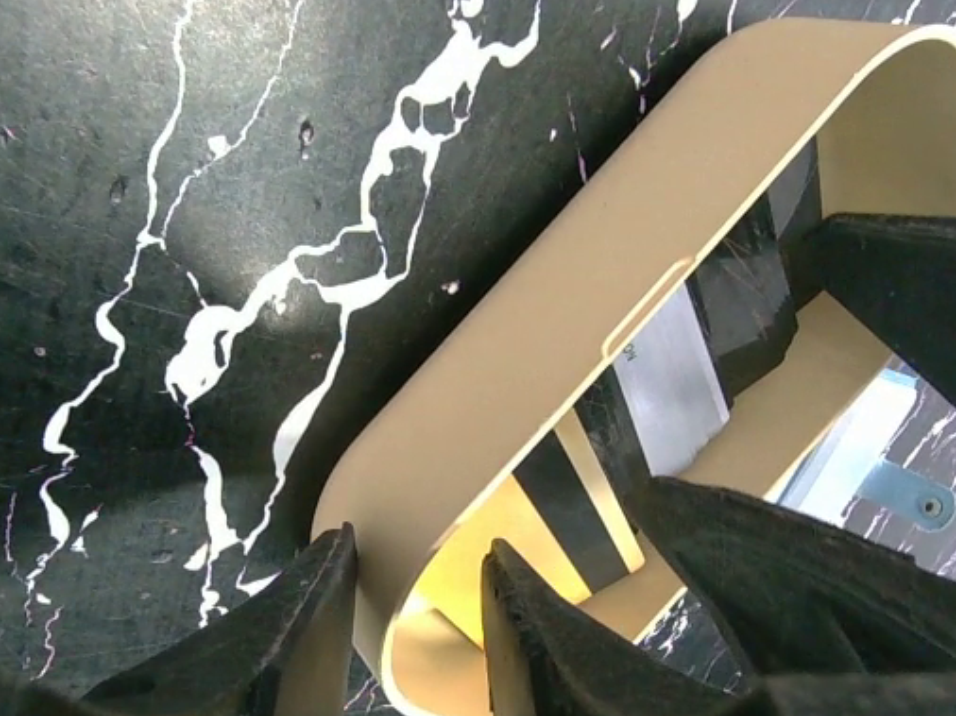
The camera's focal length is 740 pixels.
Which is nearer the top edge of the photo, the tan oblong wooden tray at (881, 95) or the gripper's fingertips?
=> the tan oblong wooden tray at (881, 95)
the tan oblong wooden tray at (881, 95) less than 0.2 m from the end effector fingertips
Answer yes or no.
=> yes
